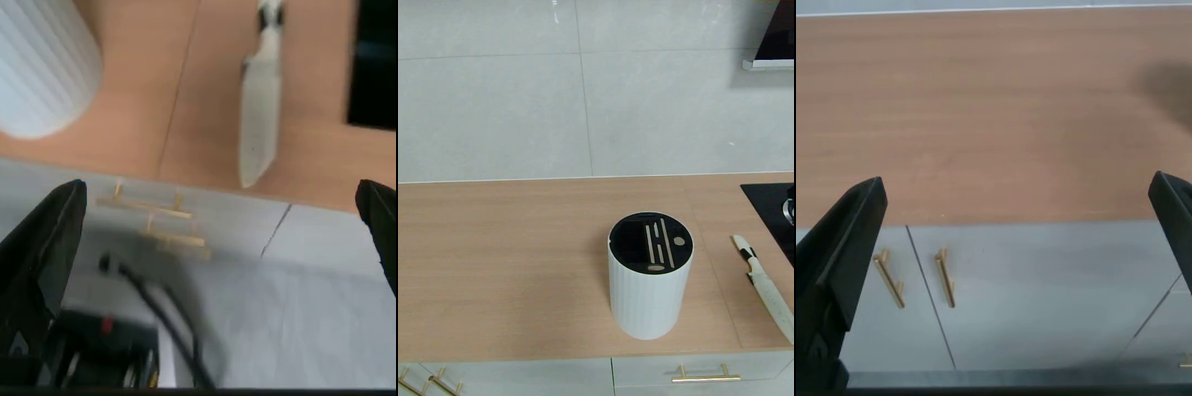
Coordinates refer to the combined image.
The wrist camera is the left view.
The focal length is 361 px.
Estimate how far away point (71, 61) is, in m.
0.386
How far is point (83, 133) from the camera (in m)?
0.440
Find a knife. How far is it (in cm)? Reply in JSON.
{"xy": [261, 104], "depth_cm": 41.9}
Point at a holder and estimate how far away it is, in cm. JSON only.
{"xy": [1, 55], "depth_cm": 31.5}
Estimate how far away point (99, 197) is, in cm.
57.8
